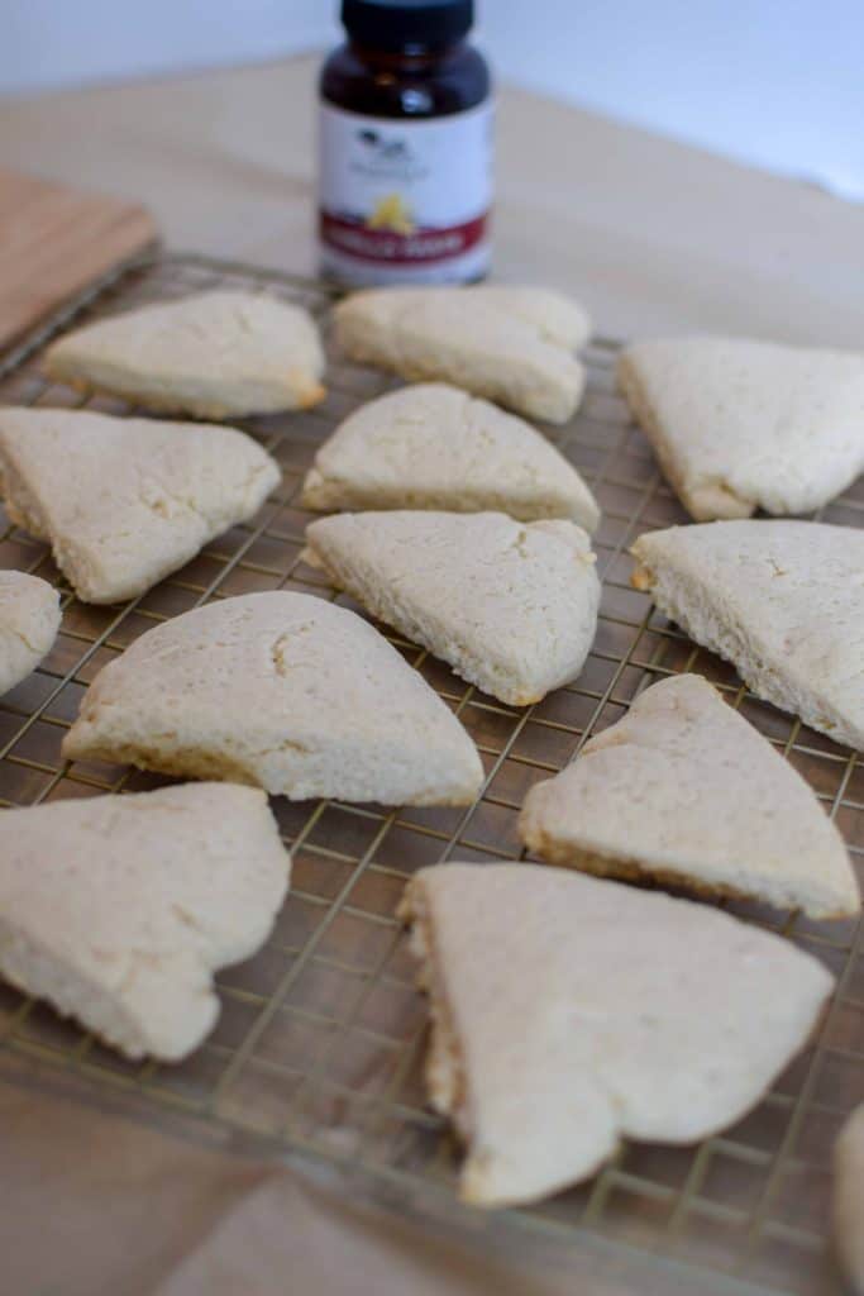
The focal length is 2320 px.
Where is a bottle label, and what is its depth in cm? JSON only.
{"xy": [404, 196], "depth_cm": 77.8}
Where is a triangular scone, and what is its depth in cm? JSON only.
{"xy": [595, 1020], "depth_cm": 54.3}
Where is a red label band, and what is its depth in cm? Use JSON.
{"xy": [399, 244], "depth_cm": 79.1}
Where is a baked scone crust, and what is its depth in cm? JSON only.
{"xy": [199, 357], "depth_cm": 73.7}
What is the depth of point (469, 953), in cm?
55.7
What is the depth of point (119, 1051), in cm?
55.8
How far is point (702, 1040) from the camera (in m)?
0.542
